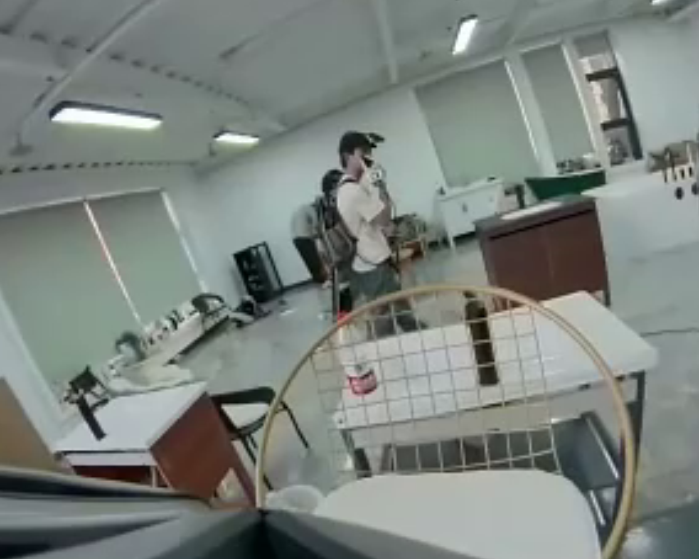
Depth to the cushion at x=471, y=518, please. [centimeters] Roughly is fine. 44 cm
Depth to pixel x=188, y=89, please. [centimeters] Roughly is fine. 324 cm
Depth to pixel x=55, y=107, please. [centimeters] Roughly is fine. 194 cm
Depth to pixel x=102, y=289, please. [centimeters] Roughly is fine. 395 cm
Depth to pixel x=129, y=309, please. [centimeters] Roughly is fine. 432 cm
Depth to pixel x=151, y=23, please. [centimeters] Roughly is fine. 213 cm
